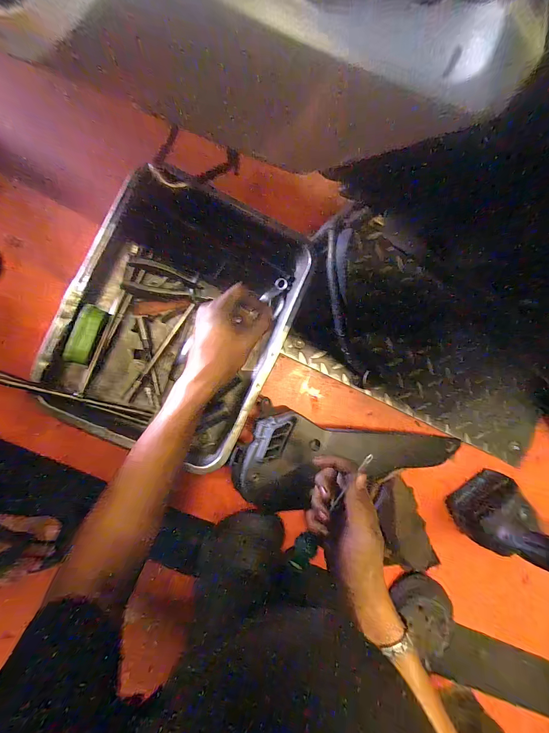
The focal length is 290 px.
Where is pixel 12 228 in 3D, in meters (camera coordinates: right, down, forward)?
(-0.477, -0.251, 0.524)

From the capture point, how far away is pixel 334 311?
439 millimetres

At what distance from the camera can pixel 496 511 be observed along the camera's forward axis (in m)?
0.45

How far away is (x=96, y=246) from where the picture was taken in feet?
1.34

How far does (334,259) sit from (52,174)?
632mm

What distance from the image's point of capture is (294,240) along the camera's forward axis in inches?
17.99

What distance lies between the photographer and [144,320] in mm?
445

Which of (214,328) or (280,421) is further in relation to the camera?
(280,421)

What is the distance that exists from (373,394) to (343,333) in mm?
129

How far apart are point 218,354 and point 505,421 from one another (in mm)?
538

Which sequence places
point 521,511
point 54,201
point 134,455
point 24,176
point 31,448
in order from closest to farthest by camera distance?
point 134,455, point 31,448, point 521,511, point 24,176, point 54,201

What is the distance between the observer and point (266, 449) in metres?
0.41

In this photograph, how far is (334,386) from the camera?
0.49 metres

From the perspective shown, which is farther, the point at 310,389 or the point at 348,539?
the point at 310,389

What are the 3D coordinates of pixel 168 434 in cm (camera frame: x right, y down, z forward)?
(-11.6, 7.5, 31.6)

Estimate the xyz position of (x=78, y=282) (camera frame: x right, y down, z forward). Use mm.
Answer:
(-270, -115, 397)

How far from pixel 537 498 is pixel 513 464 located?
86 millimetres

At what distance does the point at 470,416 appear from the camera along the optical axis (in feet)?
1.71

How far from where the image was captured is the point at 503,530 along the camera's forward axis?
1.390 ft

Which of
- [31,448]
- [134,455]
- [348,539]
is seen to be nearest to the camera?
[348,539]

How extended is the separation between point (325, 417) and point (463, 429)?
25.8cm

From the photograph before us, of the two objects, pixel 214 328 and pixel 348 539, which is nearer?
pixel 348 539

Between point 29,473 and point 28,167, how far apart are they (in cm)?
57.1
